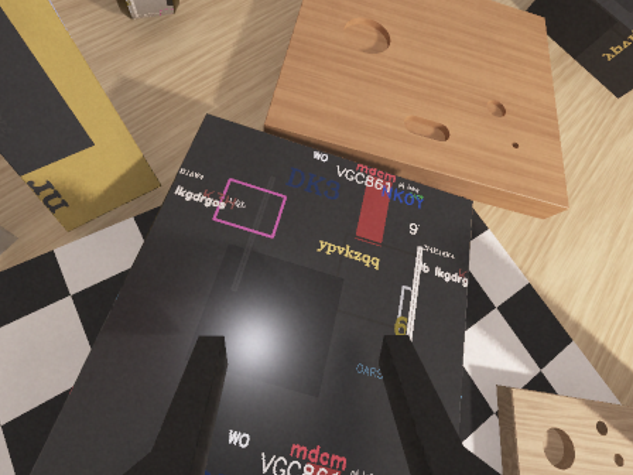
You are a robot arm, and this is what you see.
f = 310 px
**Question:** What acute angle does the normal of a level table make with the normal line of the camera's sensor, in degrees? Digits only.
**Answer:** 22

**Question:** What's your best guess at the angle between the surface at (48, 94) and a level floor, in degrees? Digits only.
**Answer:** 44

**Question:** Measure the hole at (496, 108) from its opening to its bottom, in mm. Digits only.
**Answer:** 3

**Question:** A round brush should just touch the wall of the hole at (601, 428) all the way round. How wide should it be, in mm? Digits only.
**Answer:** 6

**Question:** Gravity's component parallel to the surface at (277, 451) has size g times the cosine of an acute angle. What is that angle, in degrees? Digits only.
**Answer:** 90

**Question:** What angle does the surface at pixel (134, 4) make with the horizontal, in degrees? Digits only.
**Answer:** 67

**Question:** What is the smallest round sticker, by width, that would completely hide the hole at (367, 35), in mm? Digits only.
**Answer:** 33

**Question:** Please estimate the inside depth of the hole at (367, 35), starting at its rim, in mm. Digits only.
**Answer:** 5

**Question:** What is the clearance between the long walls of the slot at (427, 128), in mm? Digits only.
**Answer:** 14

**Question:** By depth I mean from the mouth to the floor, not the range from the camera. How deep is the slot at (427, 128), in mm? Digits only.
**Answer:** 5

